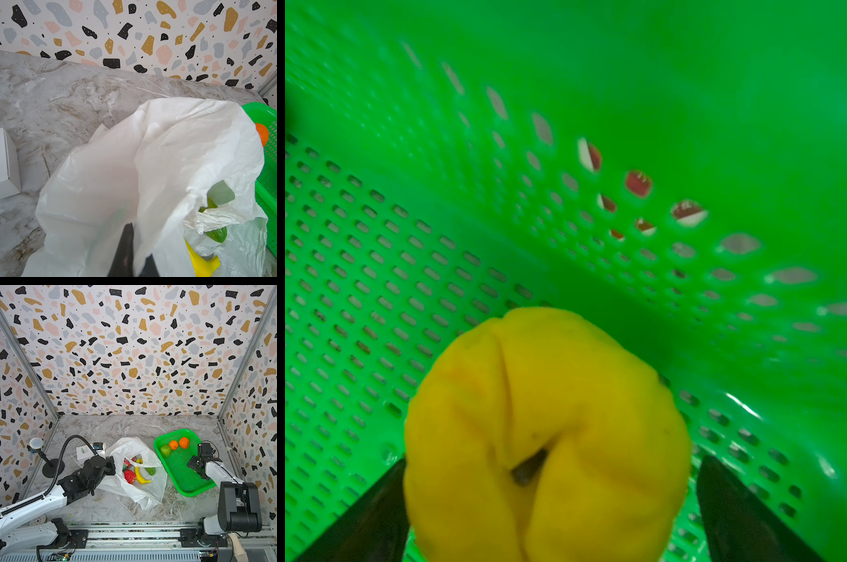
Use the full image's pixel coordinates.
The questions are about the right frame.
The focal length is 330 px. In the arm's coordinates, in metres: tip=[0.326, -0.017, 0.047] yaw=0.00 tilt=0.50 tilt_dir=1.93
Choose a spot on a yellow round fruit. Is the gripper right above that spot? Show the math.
Yellow round fruit: at (548, 443)
Spot straight below the gripper: (554, 474)
Offset right in the picture ≈ 0.002 m
Offset up in the picture ≈ 0.016 m
Picture right, in the arm's axes = (cos(yaw), sin(yaw)) = (cos(0.00), sin(0.00)) = (1.000, 0.000)
Picture up, in the arm's axes = (-sin(yaw), cos(yaw)) = (0.000, 1.000)
Move = offset right × picture right + offset up × picture up = 0.002 × (1.000, 0.000) + 0.016 × (0.000, 1.000) = (0.002, 0.016) m
New position = tip + move = (0.326, -0.017) + (0.002, 0.016) = (0.328, -0.001) m
Length of the move = √(0.002² + 0.016²) = 0.016 m
Lined up (within 0.02 m)? 0.016 < 0.02, so yes
